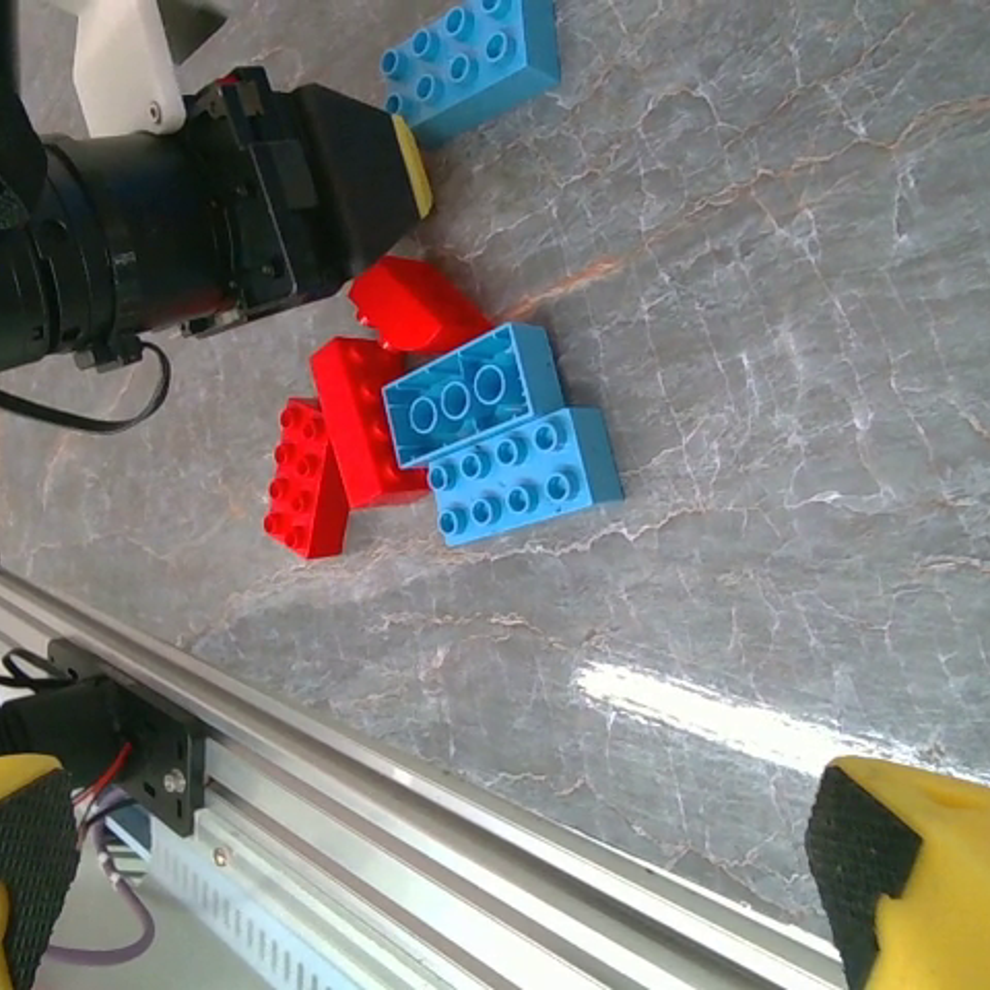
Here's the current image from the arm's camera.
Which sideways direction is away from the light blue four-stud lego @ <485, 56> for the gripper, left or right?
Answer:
Left.
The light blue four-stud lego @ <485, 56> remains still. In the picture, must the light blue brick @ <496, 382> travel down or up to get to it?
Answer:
Up.
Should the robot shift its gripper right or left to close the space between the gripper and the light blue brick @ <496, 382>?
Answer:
Right.
